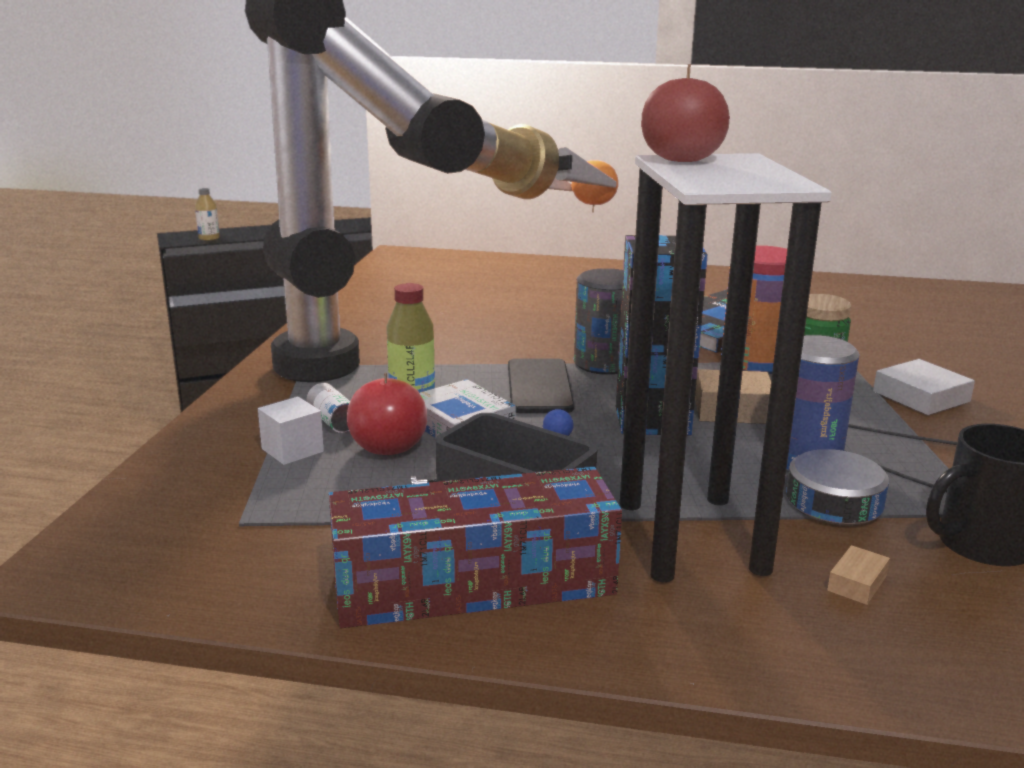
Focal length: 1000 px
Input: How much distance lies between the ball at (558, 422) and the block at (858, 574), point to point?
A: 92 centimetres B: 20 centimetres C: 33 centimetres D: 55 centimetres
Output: C
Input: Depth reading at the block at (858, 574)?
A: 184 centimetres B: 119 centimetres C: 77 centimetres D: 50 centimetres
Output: C
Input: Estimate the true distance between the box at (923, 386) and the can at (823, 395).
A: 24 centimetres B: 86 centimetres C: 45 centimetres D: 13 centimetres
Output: A
